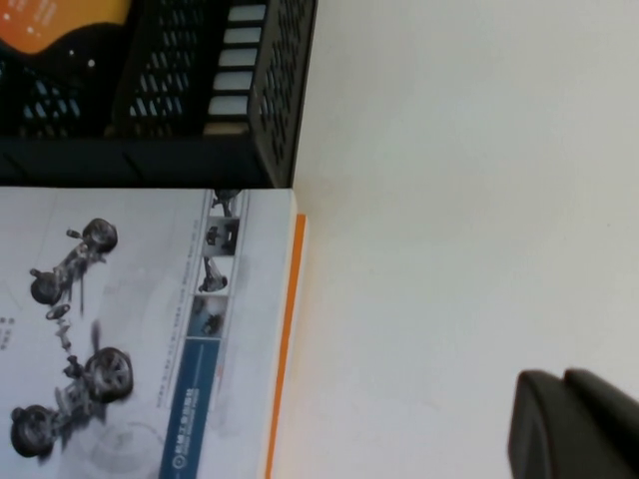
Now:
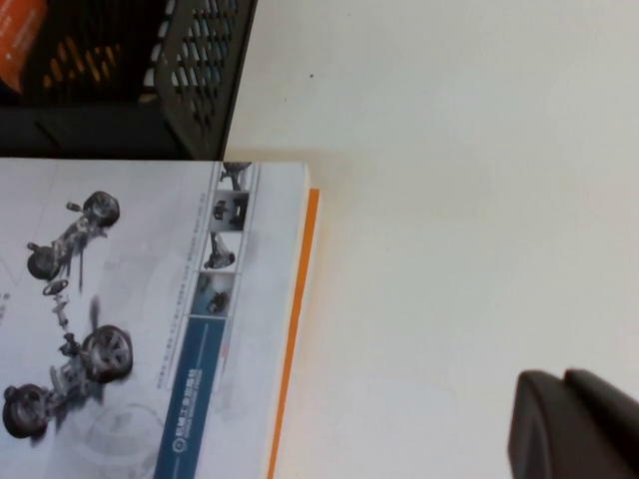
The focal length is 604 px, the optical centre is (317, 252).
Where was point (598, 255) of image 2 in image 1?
[568, 273]
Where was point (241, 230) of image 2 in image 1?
[232, 254]
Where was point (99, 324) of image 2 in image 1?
[100, 347]
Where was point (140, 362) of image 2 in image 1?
[140, 383]
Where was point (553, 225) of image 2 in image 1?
[527, 244]
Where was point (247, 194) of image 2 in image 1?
[237, 220]
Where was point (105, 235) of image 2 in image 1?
[104, 260]
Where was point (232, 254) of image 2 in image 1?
[224, 278]
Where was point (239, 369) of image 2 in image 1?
[233, 388]
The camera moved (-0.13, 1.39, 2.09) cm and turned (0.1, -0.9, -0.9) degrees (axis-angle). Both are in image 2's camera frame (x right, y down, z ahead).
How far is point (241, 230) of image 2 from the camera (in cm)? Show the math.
Match in image 1: (232, 254)
Lens distortion: small
Corrected for the turn = (232, 254) rotated by (-0.1, 0.9, 0.9) degrees = (242, 254)
Parallax in y = 254 - 230 = 24 px
Pixels from centre = 254 - 252 = 2 px
Depth = (focal length × move down - pixels from centre × move ahead) / parallax = (604 × 1.39 - 2 × 2.09) / 24 = (839.56 - 4.18) / 24 = 835.38 / 24 = 34.8 cm
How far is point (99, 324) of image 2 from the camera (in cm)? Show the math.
Match in image 1: (100, 347)
Lens distortion: small
Corrected for the turn = (100, 347) rotated by (-0.1, 0.9, 0.9) degrees = (109, 344)
Parallax in y = 344 - 324 = 20 px
Pixels from centre = 344 - 252 = 92 px
Depth = (focal length × move down - pixels from centre × move ahead) / parallax = (604 × 1.39 - 92 × 2.09) / 20 = (839.56 - 192.28) / 20 = 647.28 / 20 = 32.4 cm
